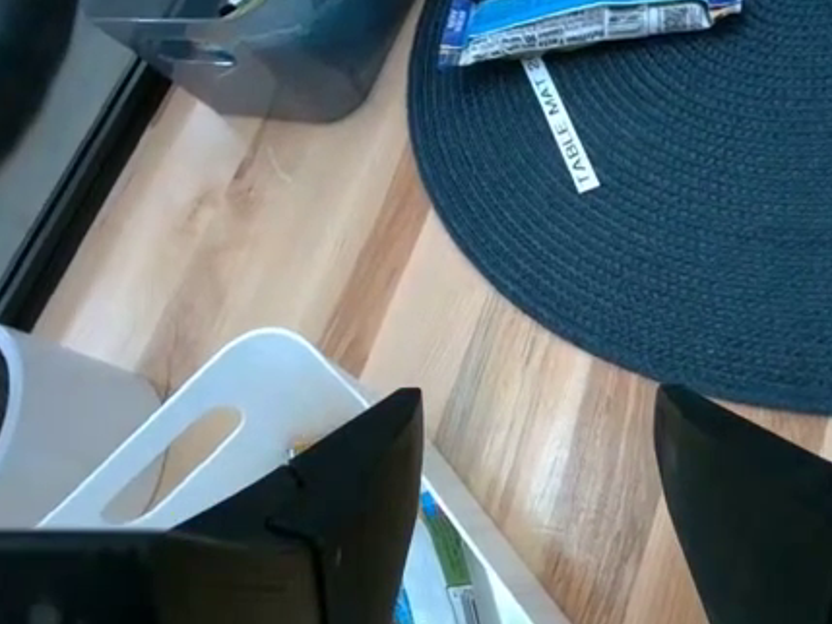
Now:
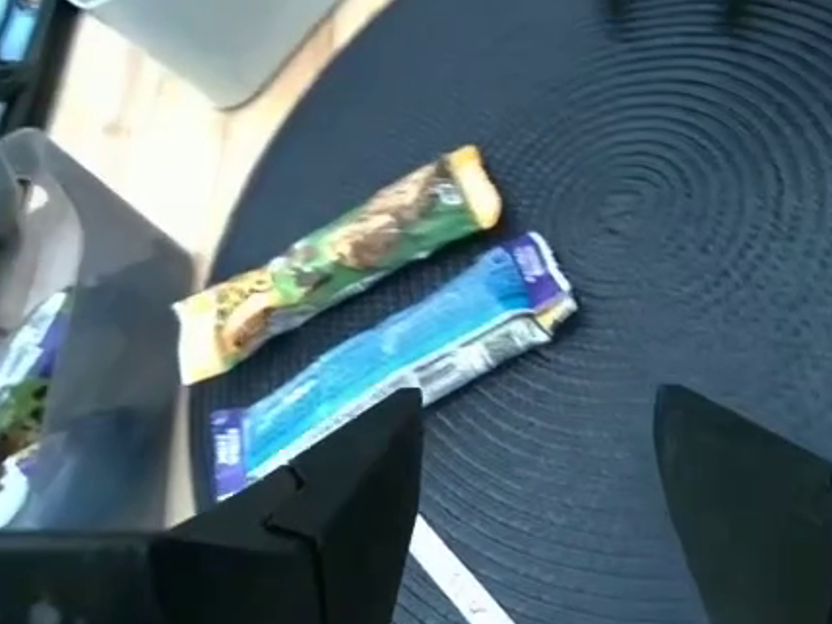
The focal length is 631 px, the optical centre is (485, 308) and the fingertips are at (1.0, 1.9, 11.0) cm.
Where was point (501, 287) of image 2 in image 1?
out of view
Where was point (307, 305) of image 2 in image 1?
out of view
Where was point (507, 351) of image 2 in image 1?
[677, 24]
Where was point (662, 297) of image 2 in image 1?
[804, 32]
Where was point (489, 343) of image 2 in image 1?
[668, 12]
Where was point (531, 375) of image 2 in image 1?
[682, 51]
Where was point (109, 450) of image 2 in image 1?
out of view
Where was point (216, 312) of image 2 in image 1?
out of view
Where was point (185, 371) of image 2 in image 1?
out of view
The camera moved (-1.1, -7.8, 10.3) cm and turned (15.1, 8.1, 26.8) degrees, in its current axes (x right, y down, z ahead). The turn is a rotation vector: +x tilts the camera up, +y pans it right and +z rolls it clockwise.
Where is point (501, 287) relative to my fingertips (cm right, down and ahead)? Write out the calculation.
Match in image 1: out of view, so can't triangulate
Depth ≈ 20.1 cm
Right of the camera = (x - centre x) · depth / focal length = (501 - 485) · 20.1 / 631 = 0.5 cm
Down from the camera = (y - centre y) · depth / focal length = (287 - 308) · 20.1 / 631 = -0.7 cm
Offset = (right, down, depth) - fingertips = (0.5, -0.7, 20.1) - (1.0, 1.9, 11.0) = (-0.5, -2.6, 9.1) cm
Between the fingers? no
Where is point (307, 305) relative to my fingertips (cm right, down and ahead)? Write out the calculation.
Match in image 1: out of view, so can't triangulate
Depth ≈ 23.4 cm
Right of the camera = (x - centre x) · depth / focal length = (307 - 485) · 23.4 / 631 = -6.6 cm
Down from the camera = (y - centre y) · depth / focal length = (305 - 308) · 23.4 / 631 = -0.1 cm
Offset = (right, down, depth) - fingertips = (-6.6, -0.1, 23.4) - (1.0, 1.9, 11.0) = (-7.6, -2.0, 12.4) cm
Between the fingers? no
